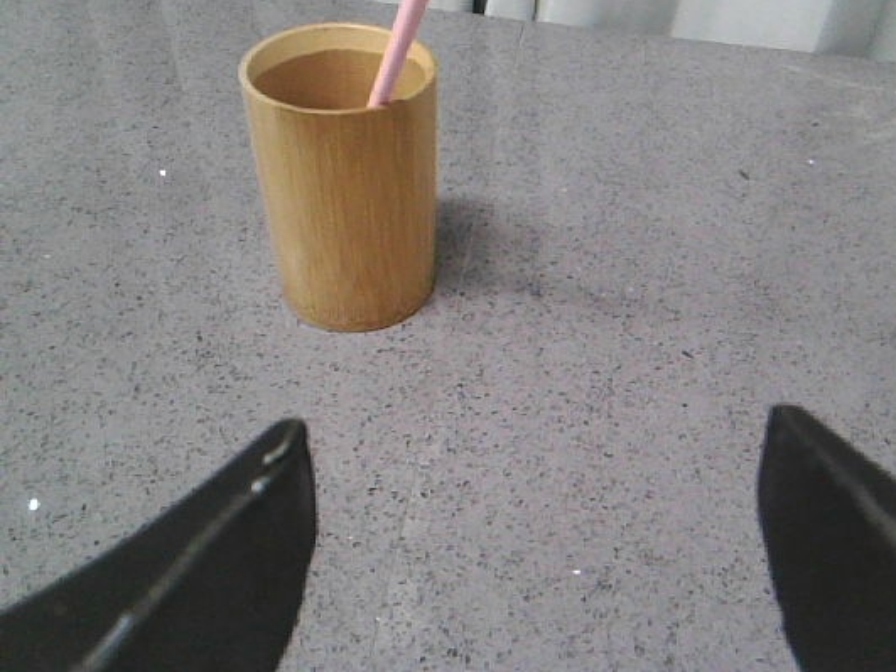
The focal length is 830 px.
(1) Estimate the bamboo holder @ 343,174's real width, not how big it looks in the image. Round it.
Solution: ~8 centimeters
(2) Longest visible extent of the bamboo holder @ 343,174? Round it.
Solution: ~14 centimeters
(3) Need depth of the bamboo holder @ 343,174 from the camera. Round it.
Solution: ~35 centimeters
